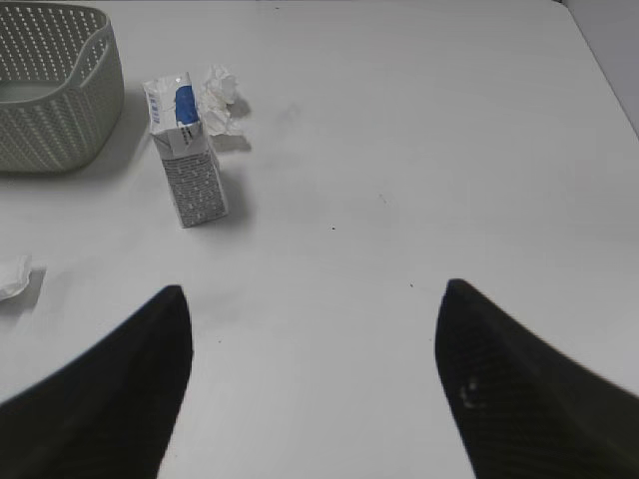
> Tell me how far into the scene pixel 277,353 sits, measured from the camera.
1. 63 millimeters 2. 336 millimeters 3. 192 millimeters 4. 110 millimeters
2
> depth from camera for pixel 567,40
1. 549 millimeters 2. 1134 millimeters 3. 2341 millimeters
1
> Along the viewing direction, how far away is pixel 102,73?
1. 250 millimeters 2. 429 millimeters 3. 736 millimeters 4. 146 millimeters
2
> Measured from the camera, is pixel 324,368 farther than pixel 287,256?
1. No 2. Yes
1
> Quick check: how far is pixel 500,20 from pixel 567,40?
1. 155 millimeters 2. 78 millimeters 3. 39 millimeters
2
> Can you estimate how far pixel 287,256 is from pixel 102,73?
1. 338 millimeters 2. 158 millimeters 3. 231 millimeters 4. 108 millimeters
3
